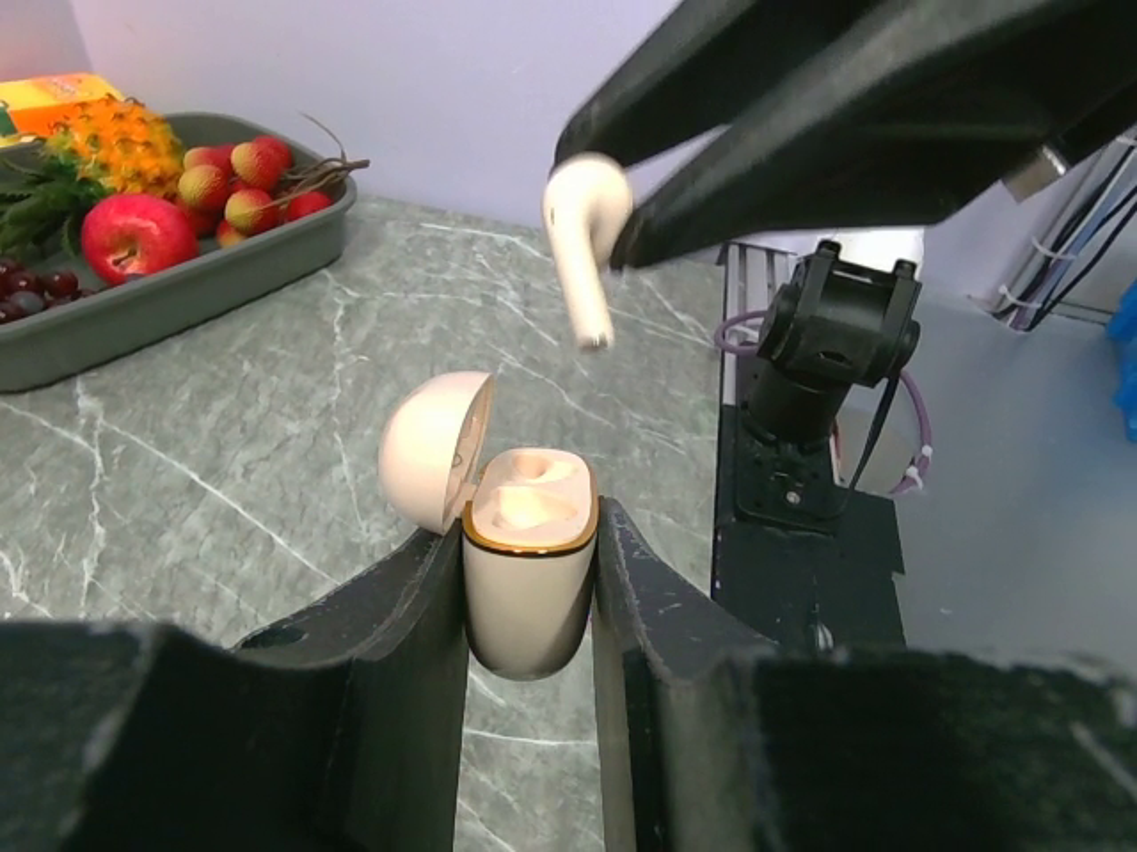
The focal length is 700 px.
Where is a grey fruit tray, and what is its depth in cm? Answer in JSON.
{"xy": [57, 345], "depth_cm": 45.3}
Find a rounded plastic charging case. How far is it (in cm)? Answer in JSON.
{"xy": [530, 515], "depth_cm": 11.4}
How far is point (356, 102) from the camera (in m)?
0.713
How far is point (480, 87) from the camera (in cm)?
67.9
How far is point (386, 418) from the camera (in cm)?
49.6
